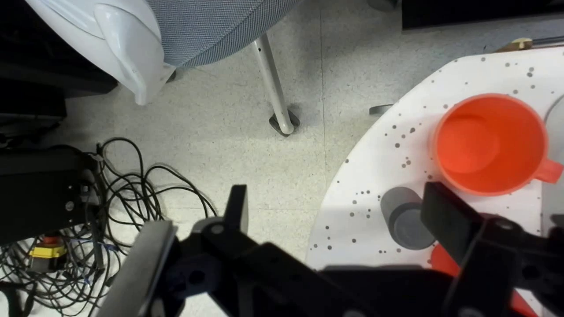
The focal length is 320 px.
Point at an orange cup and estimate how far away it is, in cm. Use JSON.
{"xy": [489, 145], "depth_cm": 20.7}
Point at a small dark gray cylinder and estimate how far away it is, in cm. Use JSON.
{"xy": [405, 220], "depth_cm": 17.7}
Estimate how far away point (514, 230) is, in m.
0.12
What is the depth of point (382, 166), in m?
0.24
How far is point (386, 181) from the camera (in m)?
0.24
